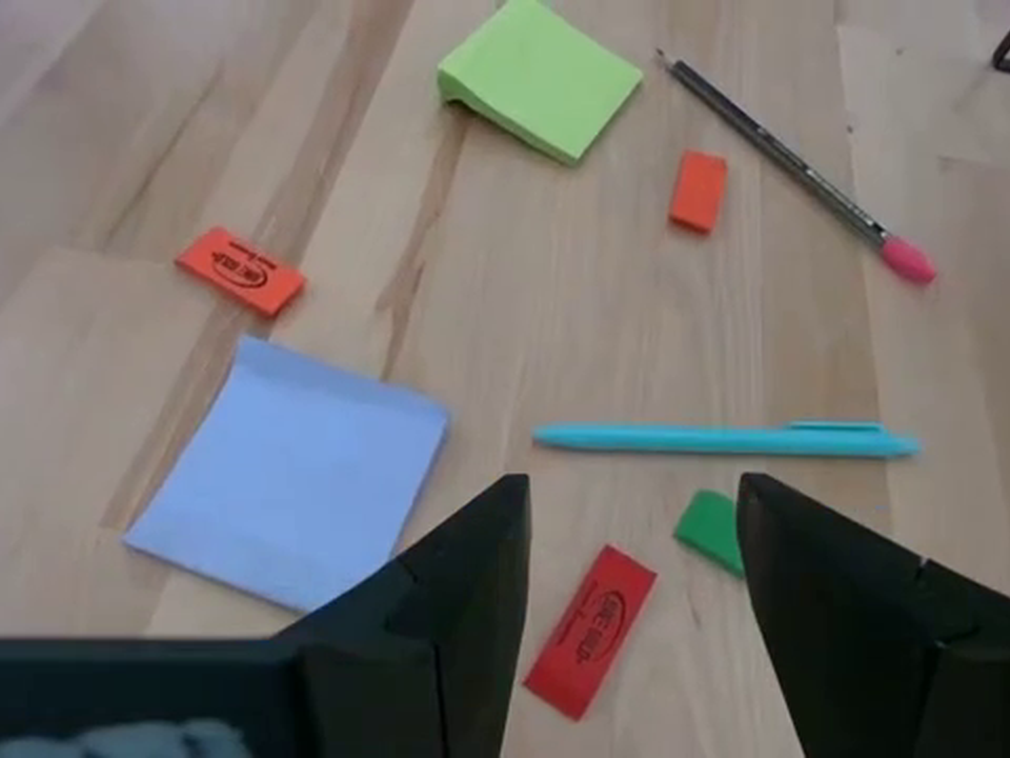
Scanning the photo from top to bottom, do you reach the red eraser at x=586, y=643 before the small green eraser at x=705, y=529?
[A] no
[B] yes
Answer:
A
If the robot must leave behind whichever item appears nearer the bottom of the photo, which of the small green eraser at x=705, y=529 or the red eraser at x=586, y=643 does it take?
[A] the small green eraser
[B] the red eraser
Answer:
A
